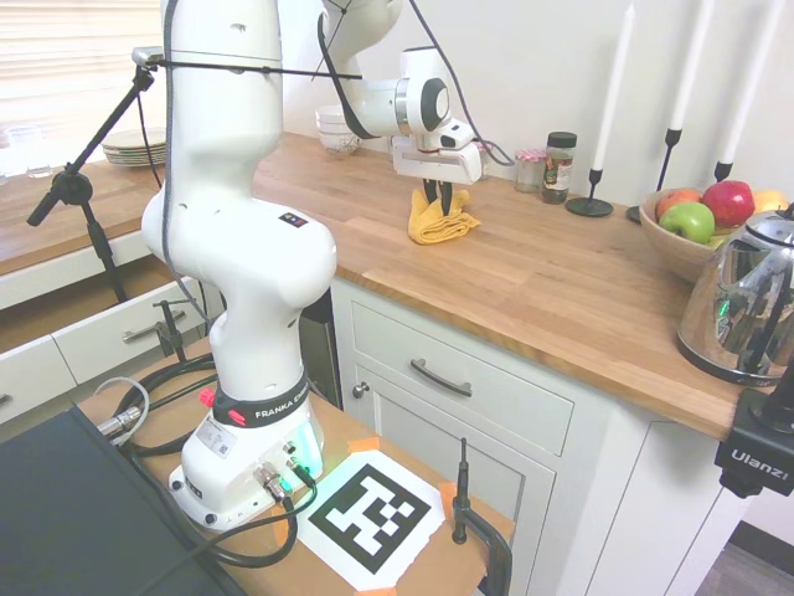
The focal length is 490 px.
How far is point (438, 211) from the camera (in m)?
1.071
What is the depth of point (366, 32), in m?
0.646
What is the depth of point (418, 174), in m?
1.027
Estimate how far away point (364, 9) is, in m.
0.610
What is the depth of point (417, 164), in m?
1.013
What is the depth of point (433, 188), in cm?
103.3
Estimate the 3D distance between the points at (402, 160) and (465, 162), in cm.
16.1
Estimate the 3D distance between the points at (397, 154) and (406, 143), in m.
0.037
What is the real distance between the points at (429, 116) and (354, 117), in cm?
13.6
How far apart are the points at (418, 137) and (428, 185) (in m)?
0.125
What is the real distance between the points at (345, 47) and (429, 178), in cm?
37.0
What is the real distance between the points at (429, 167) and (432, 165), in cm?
0.7
